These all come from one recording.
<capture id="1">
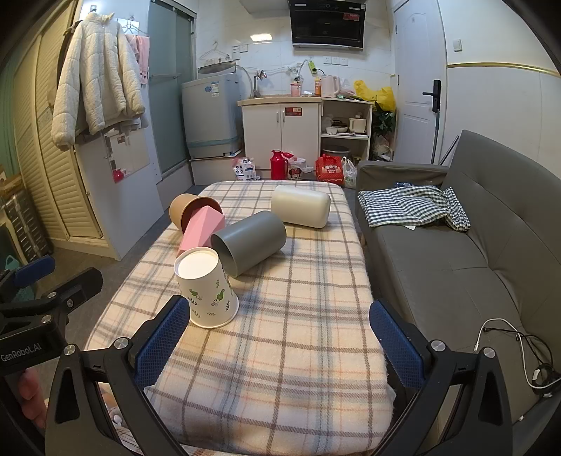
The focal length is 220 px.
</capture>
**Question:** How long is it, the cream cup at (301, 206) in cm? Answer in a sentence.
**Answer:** The true length of the cream cup at (301, 206), not its pixel size, is 11.0 centimetres.

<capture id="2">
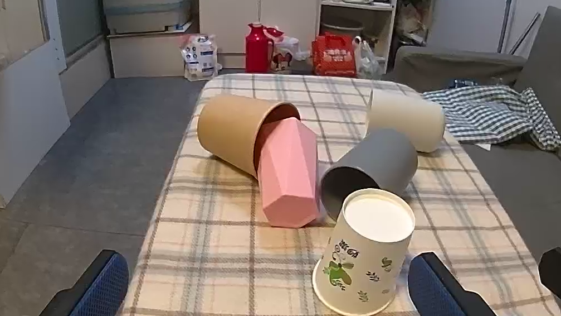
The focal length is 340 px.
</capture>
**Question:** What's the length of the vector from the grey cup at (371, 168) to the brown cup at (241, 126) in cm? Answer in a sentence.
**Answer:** The straight-line distance between the grey cup at (371, 168) and the brown cup at (241, 126) is 13.4 centimetres.

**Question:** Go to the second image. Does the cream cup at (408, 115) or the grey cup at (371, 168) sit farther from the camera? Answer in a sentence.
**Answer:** From the camera's viewpoint, the farther of the cream cup at (408, 115) and the grey cup at (371, 168) is the cream cup.

